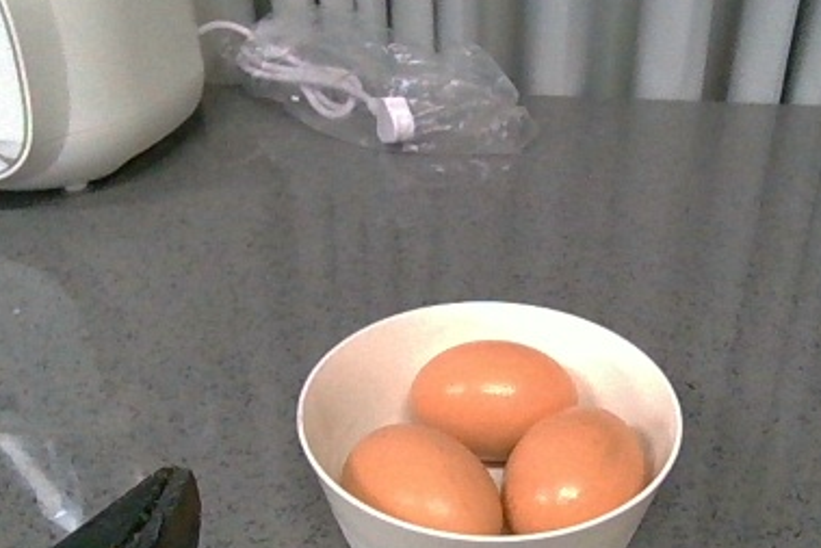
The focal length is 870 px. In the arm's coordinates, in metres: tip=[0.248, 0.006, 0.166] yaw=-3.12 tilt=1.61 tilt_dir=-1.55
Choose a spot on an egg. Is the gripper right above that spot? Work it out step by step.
Egg: at (577, 464)
Going straight down, the gripper lands: below the image
Offset right in the image ≈ 0.022 m
Offset up in the image ≈ 0.120 m
Image right, in the arm's axes = (cos(yaw), sin(yaw)) = (cos(-3.12), sin(-3.12)) = (-1.000, -0.022)
Image up, in the arm's axes = (-sin(yaw), cos(yaw)) = (0.022, -1.000)
Move = offset right × image right + offset up × image up = 0.022 × (-1.000, -0.022) + 0.120 × (0.022, -1.000) = (-0.019, -0.120) m
New position = tip + move = (0.248, 0.006) + (-0.019, -0.120) = (0.229, -0.114) m
Length of the move = √((-0.019)² + (-0.120)²) = 0.121 m
Lined up (within 0.02 m)? 0.121 ≥ 0.02, so no
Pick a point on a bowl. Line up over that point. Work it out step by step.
Bowl: at (356, 388)
Going straight down, the gripper lands: below the image
Offset right in the image ≈ -0.047 m
Offset up in the image ≈ 0.166 m
Image right, in the arm's axes = (cos(yaw), sin(yaw)) = (cos(-3.12), sin(-3.12)) = (-1.000, -0.022)
Image up, in the arm's axes = (-sin(yaw), cos(yaw)) = (0.022, -1.000)
Move = offset right × image right + offset up × image up = -0.047 × (-1.000, -0.022) + 0.166 × (0.022, -1.000) = (0.051, -0.165) m
New position = tip + move = (0.248, 0.006) + (0.051, -0.165) = (0.299, -0.159) m
Length of the move = √(0.051² + (-0.165)²) = 0.173 m
Lined up already (within 0.02 m)? 0.173 ≥ 0.02, so no
